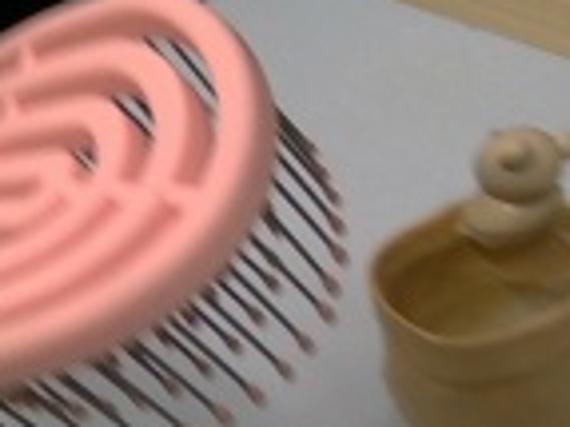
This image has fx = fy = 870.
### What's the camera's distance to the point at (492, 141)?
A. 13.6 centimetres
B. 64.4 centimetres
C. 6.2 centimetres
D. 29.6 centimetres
D. 29.6 centimetres

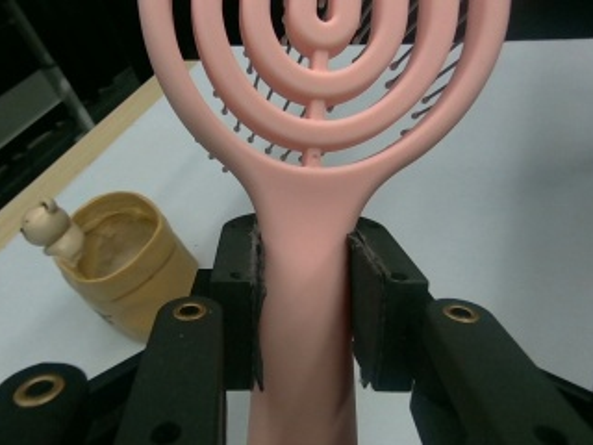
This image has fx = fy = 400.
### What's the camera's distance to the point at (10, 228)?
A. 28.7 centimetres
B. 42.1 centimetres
B. 42.1 centimetres

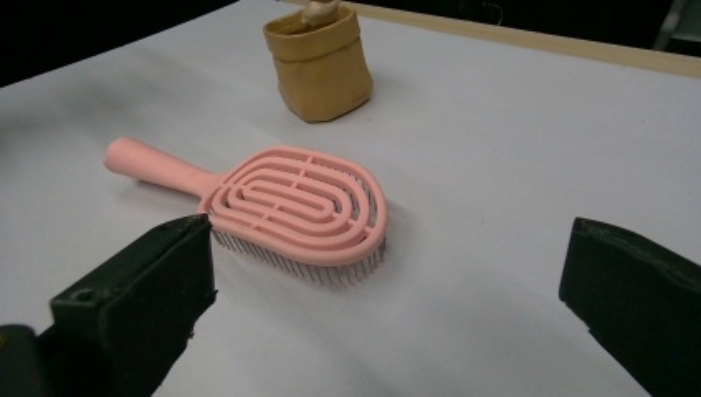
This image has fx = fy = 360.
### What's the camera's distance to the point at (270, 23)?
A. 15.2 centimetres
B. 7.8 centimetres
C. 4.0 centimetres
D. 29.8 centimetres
D. 29.8 centimetres

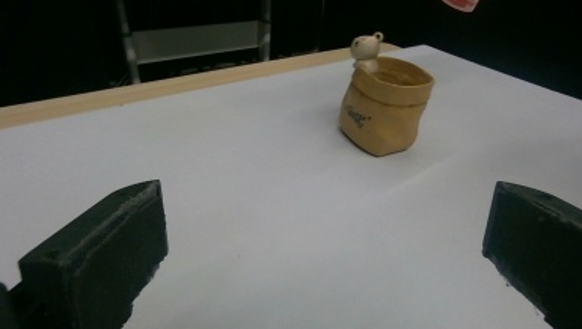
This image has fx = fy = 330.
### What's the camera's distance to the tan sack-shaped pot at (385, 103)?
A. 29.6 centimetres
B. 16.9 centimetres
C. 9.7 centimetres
A. 29.6 centimetres

